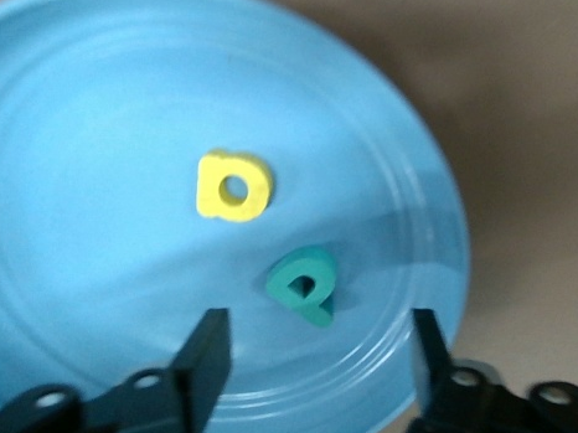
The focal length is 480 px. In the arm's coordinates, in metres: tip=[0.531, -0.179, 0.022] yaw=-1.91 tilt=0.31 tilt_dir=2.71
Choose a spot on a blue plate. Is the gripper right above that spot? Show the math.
Blue plate: pixel (75, 94)
Spot straight below the gripper: (323, 298)
Offset right in the picture: about -0.079 m
Offset up in the picture: about 0.078 m
Picture right, in the arm's axes = (cos(yaw), sin(yaw)) = (cos(-1.91), sin(-1.91)) = (-0.333, -0.943)
Picture up, in the arm's axes = (-sin(yaw), cos(yaw)) = (0.943, -0.333)
Move = offset right * picture right + offset up * picture up = -0.079 * (-0.333, -0.943) + 0.078 * (0.943, -0.333) = (0.100, 0.049) m
New position = tip + move = (0.531, -0.179) + (0.100, 0.049) = (0.631, -0.130) m
Length of the move = sqrt(0.100^2 + 0.049^2) = 0.111 m
Lined up (within 0.02 m)? 0.111 >= 0.02, so no
